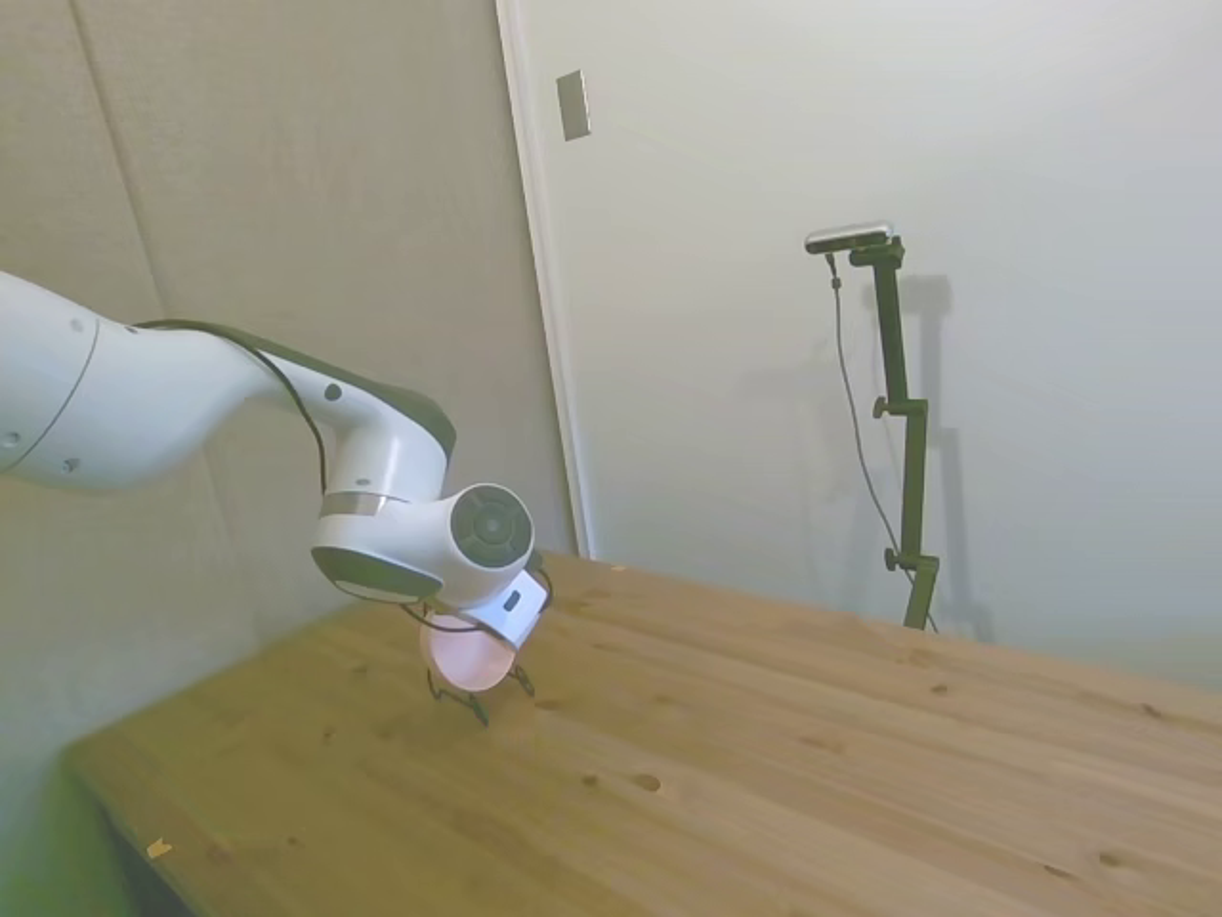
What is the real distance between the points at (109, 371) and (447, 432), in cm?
27.6
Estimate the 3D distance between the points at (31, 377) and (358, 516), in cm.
24.2
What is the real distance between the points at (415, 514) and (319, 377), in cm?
13.1
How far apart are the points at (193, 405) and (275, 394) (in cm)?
9.0
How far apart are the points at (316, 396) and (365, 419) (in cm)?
5.1
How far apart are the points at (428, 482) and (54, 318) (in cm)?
28.7
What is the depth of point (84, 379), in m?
0.42
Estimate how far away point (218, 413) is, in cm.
50.7
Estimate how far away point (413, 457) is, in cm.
63.2
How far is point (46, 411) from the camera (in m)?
0.41
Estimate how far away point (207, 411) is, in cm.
49.3
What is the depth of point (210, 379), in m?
0.50
